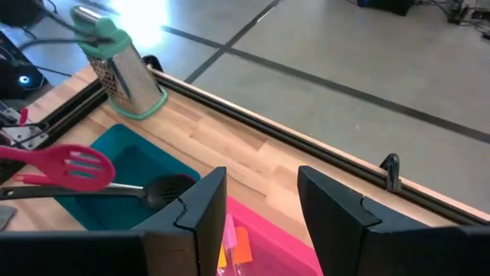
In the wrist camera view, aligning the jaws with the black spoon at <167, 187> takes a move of 159 millimetres to the left and 206 millimetres down.
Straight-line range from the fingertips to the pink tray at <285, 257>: 369 millimetres.
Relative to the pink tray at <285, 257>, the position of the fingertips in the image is higher.
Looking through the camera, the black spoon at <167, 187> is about 480 millimetres away.
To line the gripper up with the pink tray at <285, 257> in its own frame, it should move 59 millimetres to the right and 285 millimetres down.
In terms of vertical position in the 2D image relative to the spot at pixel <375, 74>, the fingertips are further down.
